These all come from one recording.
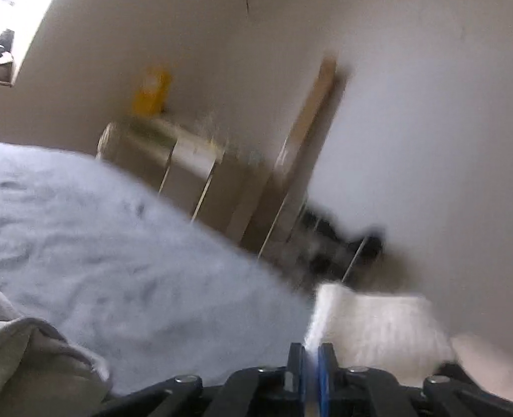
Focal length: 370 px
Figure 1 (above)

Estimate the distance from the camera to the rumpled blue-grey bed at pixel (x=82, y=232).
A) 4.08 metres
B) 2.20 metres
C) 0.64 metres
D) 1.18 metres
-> C) 0.64 metres
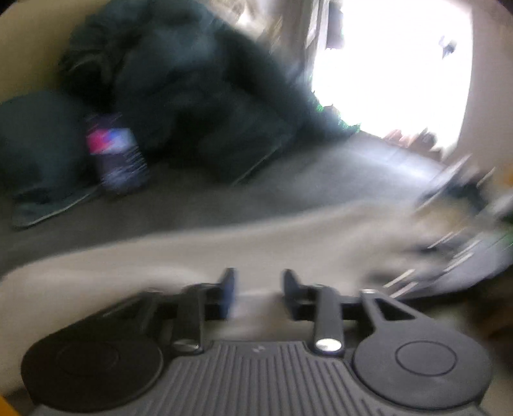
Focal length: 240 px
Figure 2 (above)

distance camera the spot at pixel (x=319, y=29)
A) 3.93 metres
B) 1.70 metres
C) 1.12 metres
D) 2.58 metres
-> B) 1.70 metres
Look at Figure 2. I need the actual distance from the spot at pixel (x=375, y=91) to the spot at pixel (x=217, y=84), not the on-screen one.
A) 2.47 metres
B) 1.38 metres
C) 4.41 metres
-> A) 2.47 metres
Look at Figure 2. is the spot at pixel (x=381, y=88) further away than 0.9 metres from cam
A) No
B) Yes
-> B) Yes
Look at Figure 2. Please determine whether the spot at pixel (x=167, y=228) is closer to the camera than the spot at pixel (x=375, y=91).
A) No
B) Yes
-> B) Yes
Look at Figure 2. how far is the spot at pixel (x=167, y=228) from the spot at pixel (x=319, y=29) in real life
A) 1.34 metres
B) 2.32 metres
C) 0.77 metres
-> B) 2.32 metres
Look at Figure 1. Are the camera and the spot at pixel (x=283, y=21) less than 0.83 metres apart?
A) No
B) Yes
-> A) No
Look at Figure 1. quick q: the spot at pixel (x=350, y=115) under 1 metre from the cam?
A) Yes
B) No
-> B) No
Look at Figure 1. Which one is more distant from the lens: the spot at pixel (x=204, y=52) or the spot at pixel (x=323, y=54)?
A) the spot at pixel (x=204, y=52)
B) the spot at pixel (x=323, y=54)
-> A) the spot at pixel (x=204, y=52)
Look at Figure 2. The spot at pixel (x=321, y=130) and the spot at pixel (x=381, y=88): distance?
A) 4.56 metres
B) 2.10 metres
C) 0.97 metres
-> B) 2.10 metres
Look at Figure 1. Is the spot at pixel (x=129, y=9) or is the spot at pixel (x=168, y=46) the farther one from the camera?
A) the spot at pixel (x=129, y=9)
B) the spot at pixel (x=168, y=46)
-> B) the spot at pixel (x=168, y=46)
